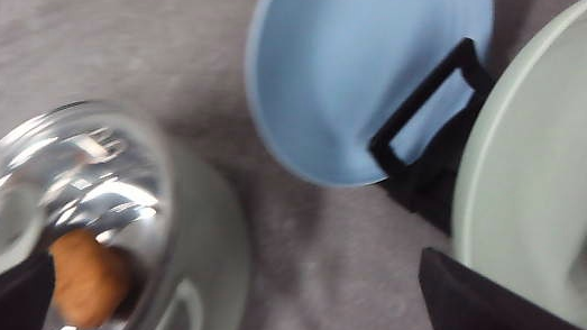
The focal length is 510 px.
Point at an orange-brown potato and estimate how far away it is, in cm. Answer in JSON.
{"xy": [91, 269], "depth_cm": 39.1}
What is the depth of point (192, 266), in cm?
32.9
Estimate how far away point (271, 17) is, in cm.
32.1
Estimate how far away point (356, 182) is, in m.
0.38
